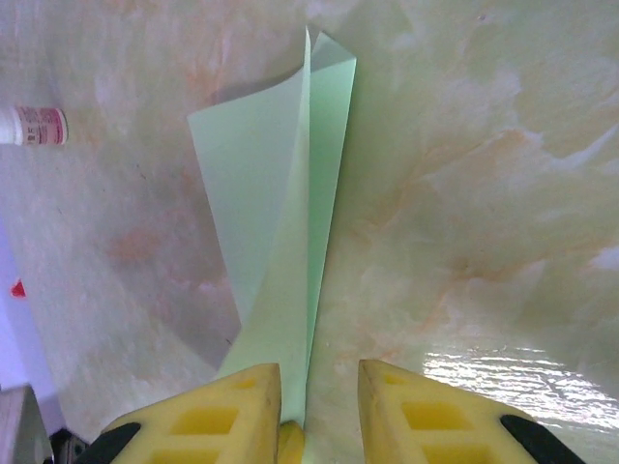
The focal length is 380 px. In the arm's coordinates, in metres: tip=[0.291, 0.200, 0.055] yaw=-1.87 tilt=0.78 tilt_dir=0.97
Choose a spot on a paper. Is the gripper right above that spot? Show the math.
Paper: at (269, 145)
Where the gripper would land: (406, 321)
Gap right in the image ≈ -0.060 m
Gap up in the image ≈ 0.058 m
Image right, in the arm's axes = (cos(yaw), sin(yaw)) = (cos(-1.87), sin(-1.87)) = (-0.295, -0.956)
Image up, in the arm's axes = (-sin(yaw), cos(yaw)) = (0.956, -0.295)
Move = gap right · image right + gap up · image up = -0.060 · (-0.295, -0.956) + 0.058 · (0.956, -0.295) = (0.073, 0.040) m
New position = tip + move = (0.291, 0.200) + (0.073, 0.040) = (0.364, 0.240) m
Length of the move = √(0.073² + 0.040²) = 0.083 m
Lined up (within 0.02 m)? 0.083 ≥ 0.02, so no
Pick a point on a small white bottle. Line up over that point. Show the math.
Small white bottle: at (24, 125)
Where the gripper would land: (406, 321)
Gap right in the image ≈ -0.293 m
Gap up in the image ≈ 0.079 m
Image right, in the arm's axes = (cos(yaw), sin(yaw)) = (cos(-1.87), sin(-1.87)) = (-0.295, -0.956)
Image up, in the arm's axes = (-sin(yaw), cos(yaw)) = (0.956, -0.295)
Move = gap right · image right + gap up · image up = -0.293 · (-0.295, -0.956) + 0.079 · (0.956, -0.295) = (0.162, 0.257) m
New position = tip + move = (0.291, 0.200) + (0.162, 0.257) = (0.453, 0.457) m
Length of the move = √(0.162² + 0.257²) = 0.304 m
Already lined up (within 0.02 m)? 0.304 ≥ 0.02, so no
